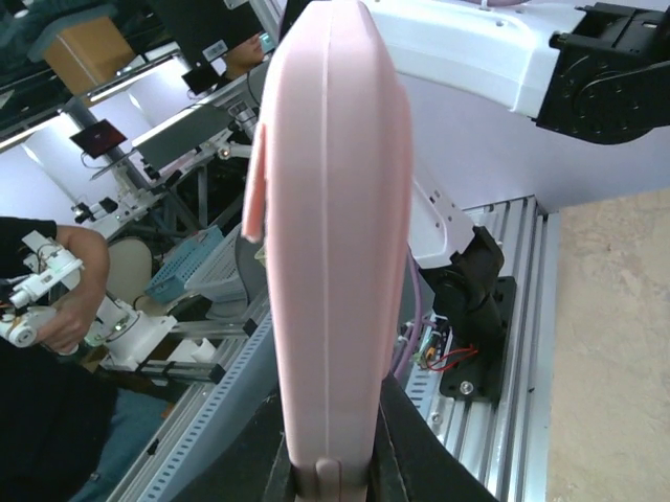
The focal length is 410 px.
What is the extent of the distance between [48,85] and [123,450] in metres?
4.52

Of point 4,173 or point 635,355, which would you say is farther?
point 4,173

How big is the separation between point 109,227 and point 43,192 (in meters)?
0.91

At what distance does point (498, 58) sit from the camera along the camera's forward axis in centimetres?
27.0

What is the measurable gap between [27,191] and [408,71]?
3951mm

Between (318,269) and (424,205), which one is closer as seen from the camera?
(318,269)

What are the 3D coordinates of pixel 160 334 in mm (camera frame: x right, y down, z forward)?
(-407, 199, 952)

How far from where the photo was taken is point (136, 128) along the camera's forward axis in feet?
12.50

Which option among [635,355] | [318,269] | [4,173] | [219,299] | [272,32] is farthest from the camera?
[4,173]

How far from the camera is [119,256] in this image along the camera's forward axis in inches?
61.43

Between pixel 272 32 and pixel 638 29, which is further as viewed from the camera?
pixel 272 32

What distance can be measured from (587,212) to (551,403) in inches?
13.06

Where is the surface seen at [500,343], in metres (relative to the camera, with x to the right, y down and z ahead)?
(0.201, 0.115, 0.495)

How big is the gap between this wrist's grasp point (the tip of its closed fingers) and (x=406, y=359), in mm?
494

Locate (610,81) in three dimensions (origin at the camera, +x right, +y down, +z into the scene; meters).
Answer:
(0.159, -0.097, 0.233)

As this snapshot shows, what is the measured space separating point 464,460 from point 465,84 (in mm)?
360

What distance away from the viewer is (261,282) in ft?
3.40

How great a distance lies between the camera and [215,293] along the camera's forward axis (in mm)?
1177

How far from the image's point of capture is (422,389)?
0.51 m

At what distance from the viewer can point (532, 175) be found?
69.5 cm

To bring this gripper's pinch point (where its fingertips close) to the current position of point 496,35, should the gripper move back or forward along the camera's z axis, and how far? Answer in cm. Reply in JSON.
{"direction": "forward", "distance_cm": 16.9}

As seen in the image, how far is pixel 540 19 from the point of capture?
26.0 cm

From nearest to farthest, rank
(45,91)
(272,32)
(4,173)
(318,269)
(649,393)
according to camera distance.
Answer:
(318,269) < (649,393) < (272,32) < (4,173) < (45,91)

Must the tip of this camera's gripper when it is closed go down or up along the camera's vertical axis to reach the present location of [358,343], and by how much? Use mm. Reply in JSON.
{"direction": "up", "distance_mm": 21}

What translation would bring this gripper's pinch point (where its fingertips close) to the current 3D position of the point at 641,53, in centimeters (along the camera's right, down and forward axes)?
(17.0, -14.2, 13.0)

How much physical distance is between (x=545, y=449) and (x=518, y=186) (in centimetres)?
46.5

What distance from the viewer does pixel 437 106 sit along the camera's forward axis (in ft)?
2.25
